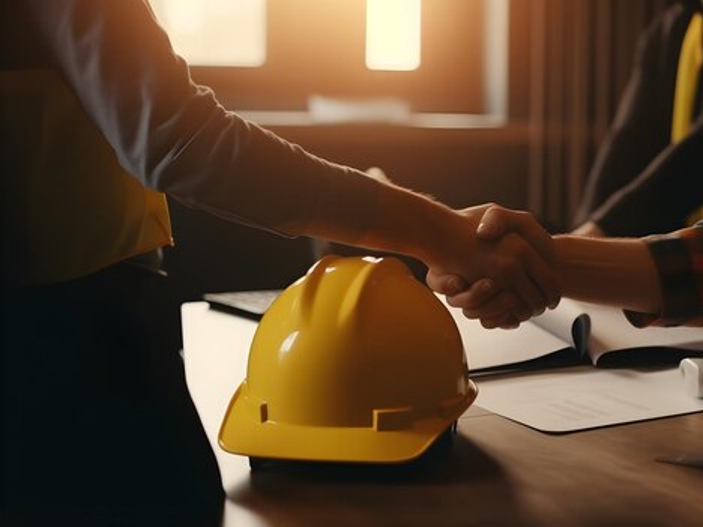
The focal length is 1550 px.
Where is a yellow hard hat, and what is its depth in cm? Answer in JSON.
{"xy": [349, 368], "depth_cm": 146.7}
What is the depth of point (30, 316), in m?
1.479
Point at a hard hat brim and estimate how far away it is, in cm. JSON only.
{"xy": [329, 437], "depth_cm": 145.5}
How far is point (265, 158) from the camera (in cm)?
165.3
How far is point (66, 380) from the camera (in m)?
1.451
